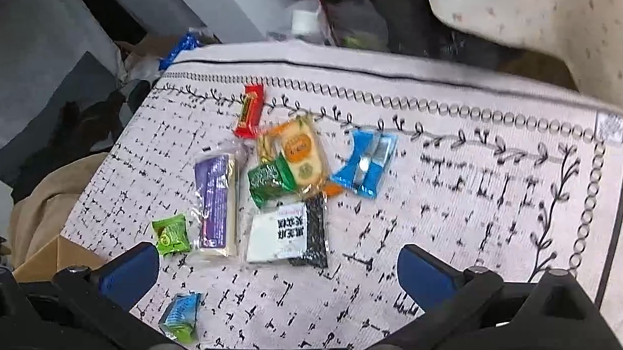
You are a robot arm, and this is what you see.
Which way in the image should the dark green packet at x=270, y=179 be dragged so it ends up nearer the blue packet at x=373, y=148, right or left?
A. left
B. right
B.
Exchanging the dark green packet at x=270, y=179 with the blue packet at x=373, y=148, does the dark green packet at x=270, y=179 travel toward the image's right or left side?
A. right
B. left
A.
